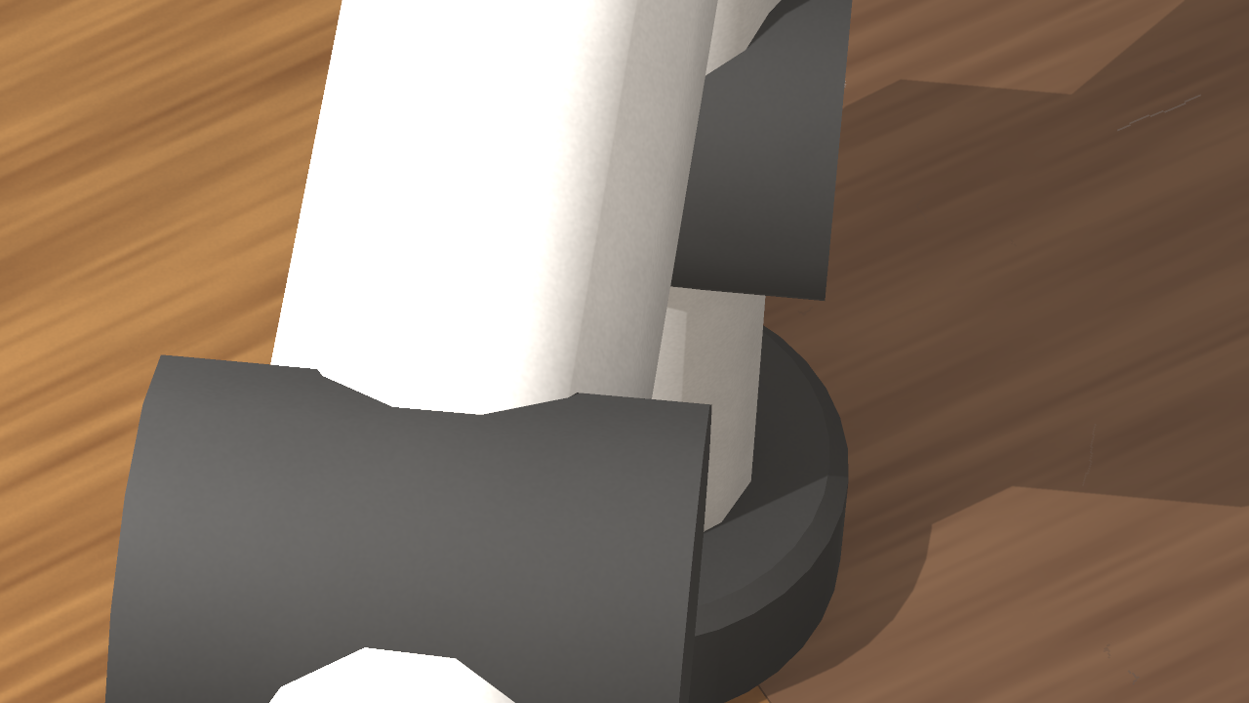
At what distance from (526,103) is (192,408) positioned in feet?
0.21

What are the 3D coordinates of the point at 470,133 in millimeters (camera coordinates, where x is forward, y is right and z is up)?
(691, -21, 30)

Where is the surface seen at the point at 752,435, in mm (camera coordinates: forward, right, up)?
(990, 25, -17)

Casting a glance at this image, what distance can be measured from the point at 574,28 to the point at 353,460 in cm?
7.3

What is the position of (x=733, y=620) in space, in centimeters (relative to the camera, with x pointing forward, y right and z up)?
(98.6, 2.1, -5.3)

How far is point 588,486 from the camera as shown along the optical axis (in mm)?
665

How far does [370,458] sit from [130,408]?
0.39m

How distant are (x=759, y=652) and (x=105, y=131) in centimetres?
20.4

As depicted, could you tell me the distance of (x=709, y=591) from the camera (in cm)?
98.5

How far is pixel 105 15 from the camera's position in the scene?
3.686ft

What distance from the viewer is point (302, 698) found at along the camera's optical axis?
65.7cm

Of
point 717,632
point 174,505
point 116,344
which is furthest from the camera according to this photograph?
point 116,344

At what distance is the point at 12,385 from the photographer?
41.65 inches

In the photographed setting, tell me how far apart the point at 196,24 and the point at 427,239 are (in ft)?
1.46

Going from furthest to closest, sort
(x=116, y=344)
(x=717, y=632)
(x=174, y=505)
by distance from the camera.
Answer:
(x=116, y=344) → (x=717, y=632) → (x=174, y=505)

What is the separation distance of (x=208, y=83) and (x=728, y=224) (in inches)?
9.58

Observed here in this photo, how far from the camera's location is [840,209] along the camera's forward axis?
1093mm

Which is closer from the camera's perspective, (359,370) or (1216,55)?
(359,370)

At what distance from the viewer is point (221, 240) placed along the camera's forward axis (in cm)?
108.4

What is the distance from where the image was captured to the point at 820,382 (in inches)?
40.26

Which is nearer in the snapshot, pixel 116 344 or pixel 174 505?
pixel 174 505

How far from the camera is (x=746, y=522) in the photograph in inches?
39.21
